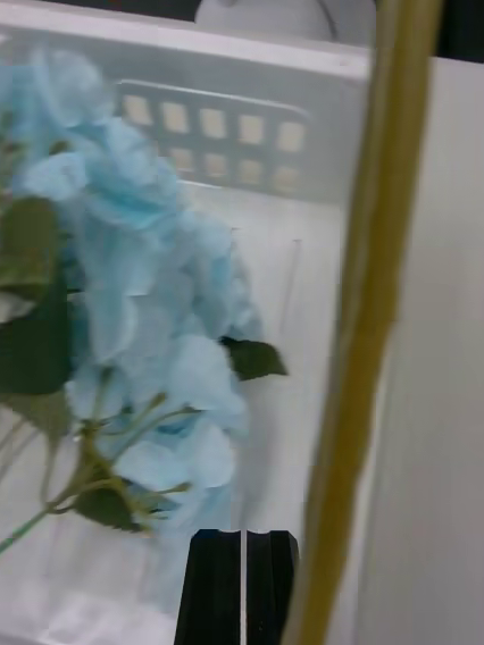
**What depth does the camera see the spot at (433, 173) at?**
About 35.3 centimetres

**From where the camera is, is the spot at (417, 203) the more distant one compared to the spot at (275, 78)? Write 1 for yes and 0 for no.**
1

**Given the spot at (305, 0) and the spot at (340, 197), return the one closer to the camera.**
The spot at (340, 197)

